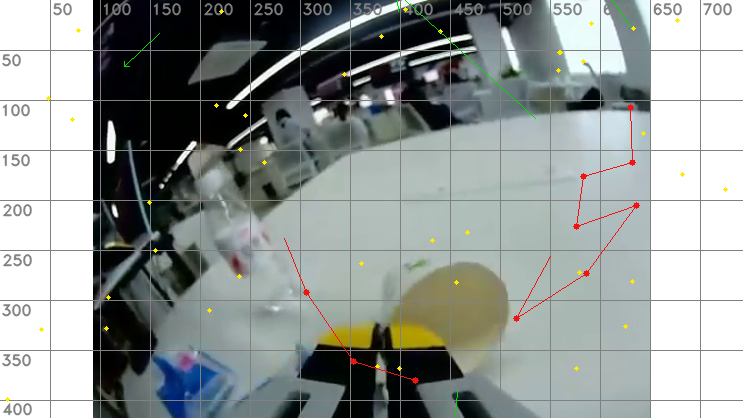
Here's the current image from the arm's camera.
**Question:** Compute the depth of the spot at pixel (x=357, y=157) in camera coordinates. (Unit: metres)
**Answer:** approx. 0.9 m

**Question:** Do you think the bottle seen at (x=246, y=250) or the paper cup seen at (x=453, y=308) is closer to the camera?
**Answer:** the paper cup

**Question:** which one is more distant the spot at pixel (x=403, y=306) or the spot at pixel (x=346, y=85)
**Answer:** the spot at pixel (x=346, y=85)

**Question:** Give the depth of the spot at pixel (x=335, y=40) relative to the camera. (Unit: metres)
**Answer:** approx. 3.9 m

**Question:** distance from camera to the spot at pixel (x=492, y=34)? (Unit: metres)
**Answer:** approx. 3.5 m

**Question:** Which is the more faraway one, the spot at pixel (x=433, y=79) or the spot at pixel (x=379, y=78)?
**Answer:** the spot at pixel (x=433, y=79)

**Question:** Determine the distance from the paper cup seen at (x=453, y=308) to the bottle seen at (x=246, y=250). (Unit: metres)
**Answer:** approx. 0.2 m

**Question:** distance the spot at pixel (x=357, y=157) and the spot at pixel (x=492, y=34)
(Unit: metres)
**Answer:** approx. 5.1 m

